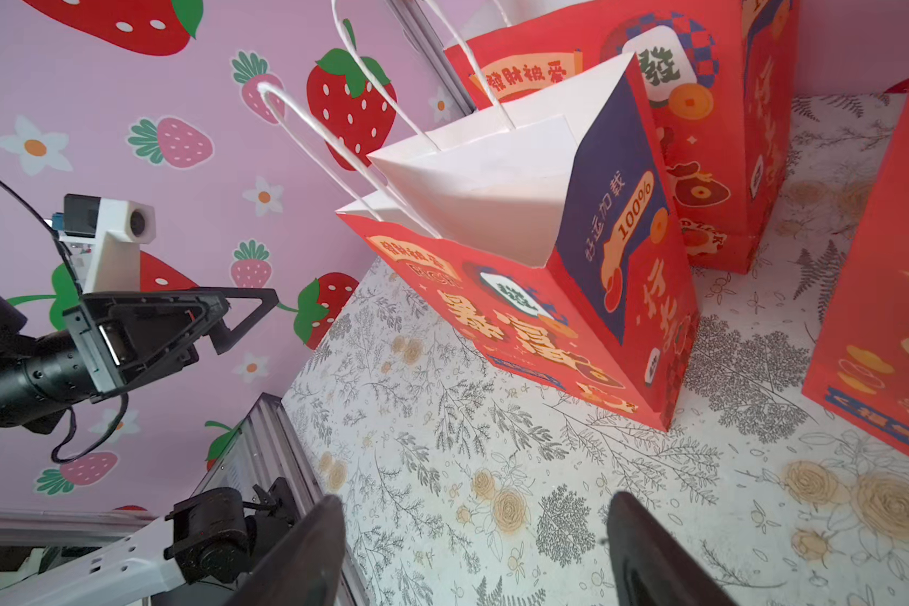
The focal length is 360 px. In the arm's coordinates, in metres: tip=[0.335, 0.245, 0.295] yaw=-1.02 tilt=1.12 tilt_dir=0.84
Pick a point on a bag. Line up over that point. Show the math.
Bag: at (715, 50)
Going straight down, the gripper lands at: (652, 549)
Error right in the picture ≈ 0.118 m
Error up in the picture ≈ 0.208 m
Picture right, in the arm's axes = (cos(yaw), sin(yaw)) = (cos(-1.02), sin(-1.02)) = (0.523, -0.852)
Picture up, in the arm's axes = (-sin(yaw), cos(yaw)) = (0.852, 0.523)
Move = error right × picture right + error up × picture up = 0.118 × (0.523, -0.852) + 0.208 × (0.852, 0.523) = (0.239, 0.008) m
Target = tip + move = (0.335, 0.245) + (0.239, 0.008) = (0.574, 0.253) m
Distance to move = √(0.239² + 0.008²) = 0.239 m
Lined up before the move (within 0.02 m)? 0.239 ≥ 0.02, so no
